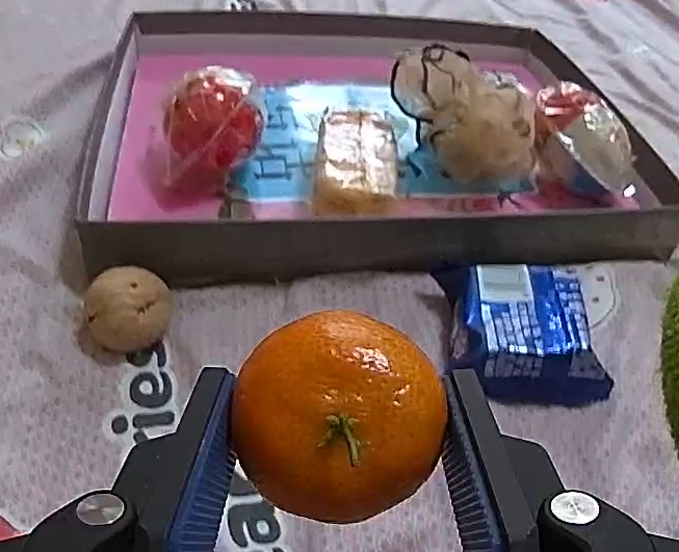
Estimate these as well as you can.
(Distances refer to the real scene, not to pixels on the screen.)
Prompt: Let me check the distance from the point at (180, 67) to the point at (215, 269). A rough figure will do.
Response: 198 millimeters.

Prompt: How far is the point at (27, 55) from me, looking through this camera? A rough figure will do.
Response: 389 millimeters.

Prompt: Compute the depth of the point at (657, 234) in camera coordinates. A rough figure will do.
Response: 303 millimeters.

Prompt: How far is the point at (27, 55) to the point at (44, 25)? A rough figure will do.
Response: 49 millimeters.

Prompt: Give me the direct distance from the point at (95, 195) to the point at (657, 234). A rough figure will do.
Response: 276 millimeters.

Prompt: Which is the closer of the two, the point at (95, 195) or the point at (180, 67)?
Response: The point at (95, 195).

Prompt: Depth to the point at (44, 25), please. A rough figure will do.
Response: 422 millimeters.

